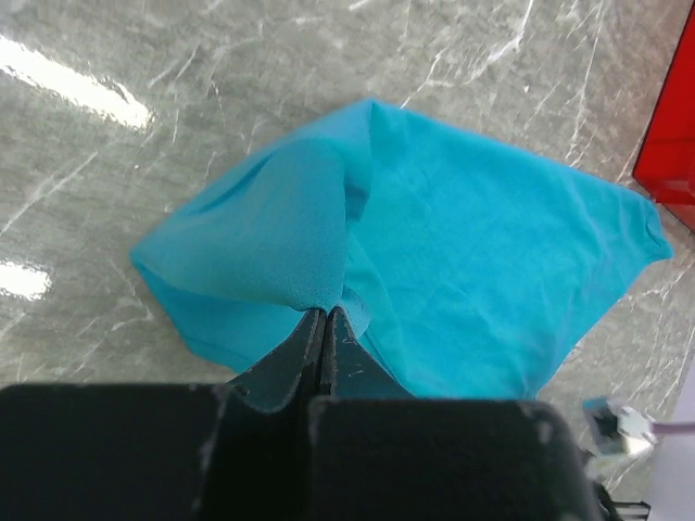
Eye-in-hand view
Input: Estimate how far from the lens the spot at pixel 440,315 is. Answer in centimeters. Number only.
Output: 39.4
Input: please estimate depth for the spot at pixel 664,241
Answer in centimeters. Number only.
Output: 55.3
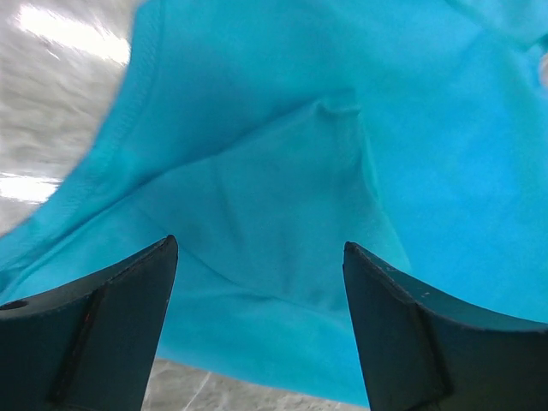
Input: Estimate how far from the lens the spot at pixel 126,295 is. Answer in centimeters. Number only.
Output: 9.9
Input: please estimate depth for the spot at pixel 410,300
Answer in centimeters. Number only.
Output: 8.3
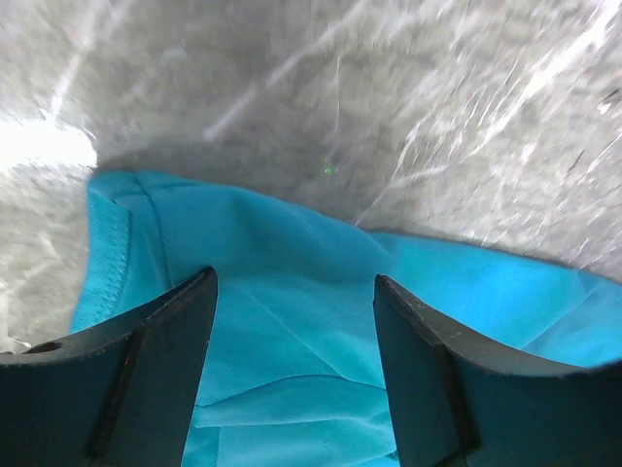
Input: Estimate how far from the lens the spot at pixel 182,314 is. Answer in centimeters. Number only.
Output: 11.1
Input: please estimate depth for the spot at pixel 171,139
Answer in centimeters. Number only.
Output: 13.3
